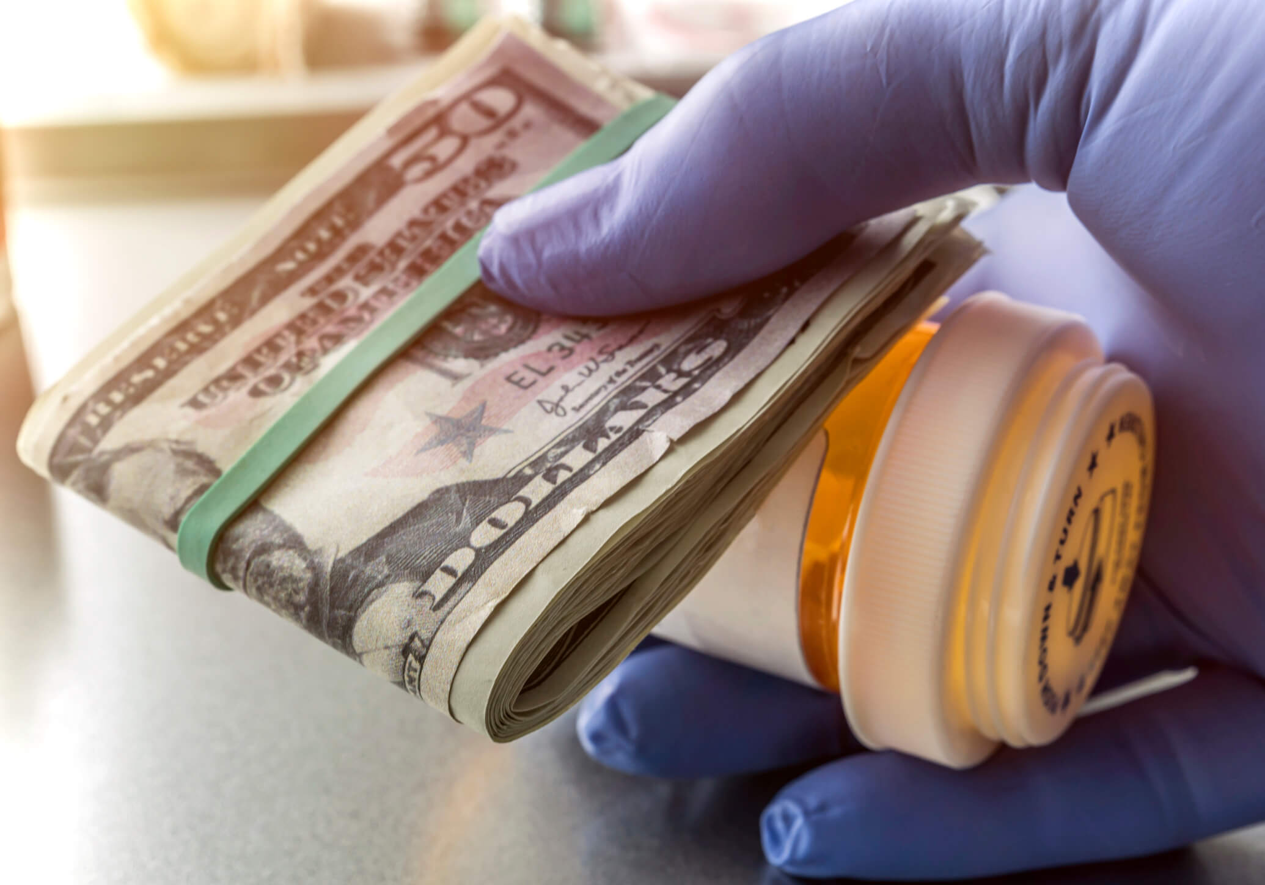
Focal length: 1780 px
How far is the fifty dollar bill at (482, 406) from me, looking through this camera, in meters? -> 0.192
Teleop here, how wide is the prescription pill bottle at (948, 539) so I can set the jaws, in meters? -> 0.047
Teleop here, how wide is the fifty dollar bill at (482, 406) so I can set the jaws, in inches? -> 2.8
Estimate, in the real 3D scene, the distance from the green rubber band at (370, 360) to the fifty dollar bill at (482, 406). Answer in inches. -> 0.6
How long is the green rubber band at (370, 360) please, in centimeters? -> 7.4
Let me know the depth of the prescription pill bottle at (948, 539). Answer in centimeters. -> 18.6
